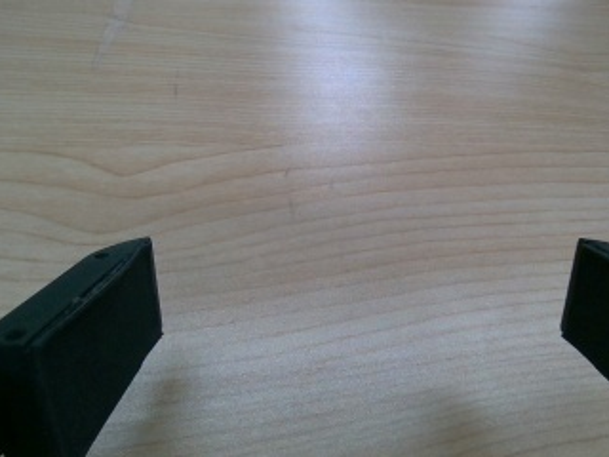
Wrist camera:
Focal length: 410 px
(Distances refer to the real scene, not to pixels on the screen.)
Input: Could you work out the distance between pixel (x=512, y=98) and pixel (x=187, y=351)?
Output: About 0.187 metres
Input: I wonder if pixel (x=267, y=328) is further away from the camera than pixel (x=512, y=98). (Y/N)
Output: N
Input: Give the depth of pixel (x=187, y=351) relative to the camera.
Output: About 0.112 metres
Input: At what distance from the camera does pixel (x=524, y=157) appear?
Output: About 0.172 metres
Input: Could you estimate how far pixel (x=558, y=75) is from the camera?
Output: About 0.216 metres
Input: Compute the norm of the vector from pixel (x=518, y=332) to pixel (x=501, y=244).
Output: About 0.033 metres
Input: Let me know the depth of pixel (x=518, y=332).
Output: About 0.123 metres
